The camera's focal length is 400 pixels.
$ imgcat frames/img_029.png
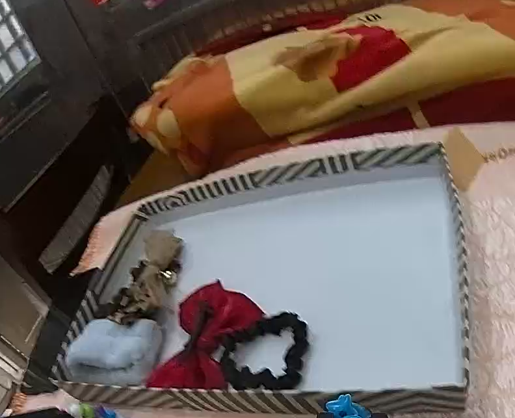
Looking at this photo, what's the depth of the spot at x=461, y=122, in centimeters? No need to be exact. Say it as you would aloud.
Thirty-six centimetres.
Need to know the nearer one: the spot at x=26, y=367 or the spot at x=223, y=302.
The spot at x=223, y=302.
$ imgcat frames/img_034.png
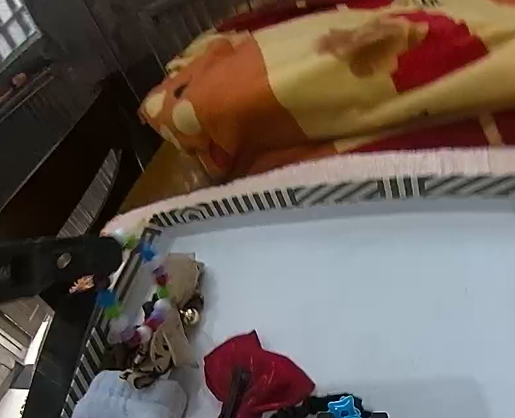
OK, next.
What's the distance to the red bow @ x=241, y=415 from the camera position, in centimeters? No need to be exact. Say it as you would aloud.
Twenty-one centimetres.
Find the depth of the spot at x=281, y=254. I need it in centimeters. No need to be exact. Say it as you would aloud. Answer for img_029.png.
Thirty-three centimetres.
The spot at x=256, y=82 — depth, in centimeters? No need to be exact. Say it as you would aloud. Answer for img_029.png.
Forty-one centimetres.
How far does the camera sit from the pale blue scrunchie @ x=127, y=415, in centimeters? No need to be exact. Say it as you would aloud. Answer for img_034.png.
Twenty-three centimetres.
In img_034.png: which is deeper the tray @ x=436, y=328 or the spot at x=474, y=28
The spot at x=474, y=28.
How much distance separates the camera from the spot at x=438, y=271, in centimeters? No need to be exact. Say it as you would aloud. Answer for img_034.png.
Twenty-four centimetres.
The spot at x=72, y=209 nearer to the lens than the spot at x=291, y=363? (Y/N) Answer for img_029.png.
N.
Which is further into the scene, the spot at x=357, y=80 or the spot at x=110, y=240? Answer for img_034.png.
The spot at x=357, y=80.
